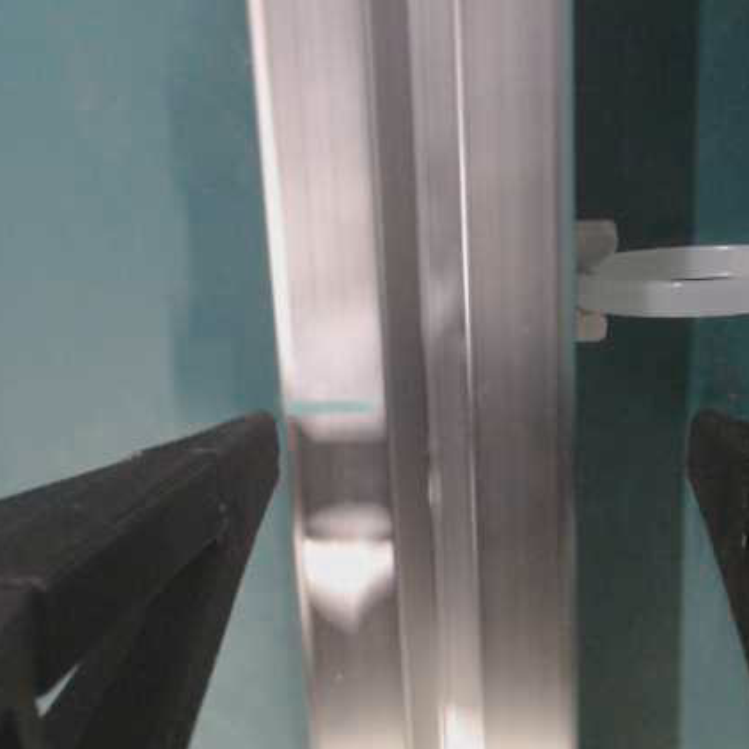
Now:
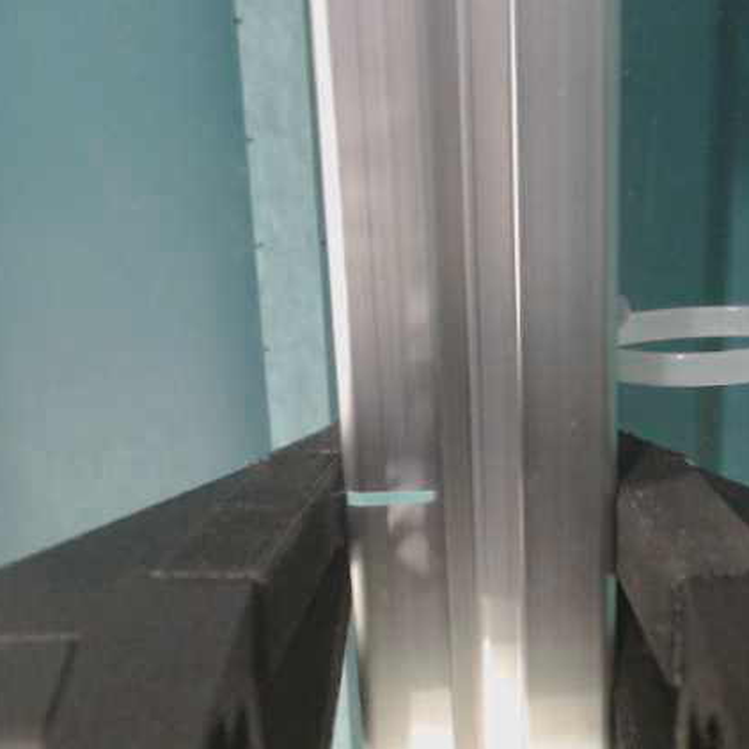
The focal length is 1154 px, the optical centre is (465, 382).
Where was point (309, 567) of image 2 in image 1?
on the gripper
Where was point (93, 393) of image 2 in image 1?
[56, 359]
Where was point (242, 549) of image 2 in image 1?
on the gripper
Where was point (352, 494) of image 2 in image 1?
moved
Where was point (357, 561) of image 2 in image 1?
moved
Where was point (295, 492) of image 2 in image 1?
on the gripper
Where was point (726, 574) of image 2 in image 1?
on the gripper
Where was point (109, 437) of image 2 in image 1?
[78, 417]
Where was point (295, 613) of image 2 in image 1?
on the gripper
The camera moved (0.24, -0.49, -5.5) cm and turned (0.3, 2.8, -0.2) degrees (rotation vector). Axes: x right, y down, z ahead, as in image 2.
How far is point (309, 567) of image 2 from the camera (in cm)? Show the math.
Same point in image 1: it moves with the camera, so can't triangulate
Depth ~ 11.4 cm
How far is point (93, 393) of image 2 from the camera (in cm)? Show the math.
Same point in image 1: (56, 359)
Lens distortion: small
Corrected for the turn = (56, 359) rotated by (-0.3, -2.8, 0.2) degrees = (-9, 363)
Shift in x = -9 - 93 = -102 px
Pixels from centre = -9 - 465 = -474 px
Depth = (focal length * move right - pixels from centre * move ahead) / shift = (1154 * 0.24 - (-474) * (-5.5)) / (-102) = (276.96 - 2607) / (-102) = -2330.04 / (-102) = 22.8 cm
